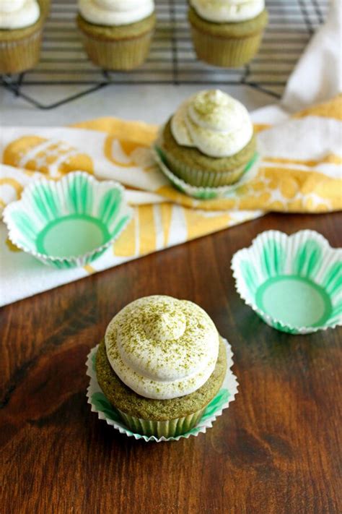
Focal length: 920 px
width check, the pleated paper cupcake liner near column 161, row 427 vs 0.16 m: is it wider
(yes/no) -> No
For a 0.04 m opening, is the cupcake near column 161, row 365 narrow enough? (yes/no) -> No
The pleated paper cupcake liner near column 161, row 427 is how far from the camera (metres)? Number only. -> 0.511
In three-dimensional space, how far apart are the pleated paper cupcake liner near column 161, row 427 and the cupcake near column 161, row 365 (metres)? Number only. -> 0.043
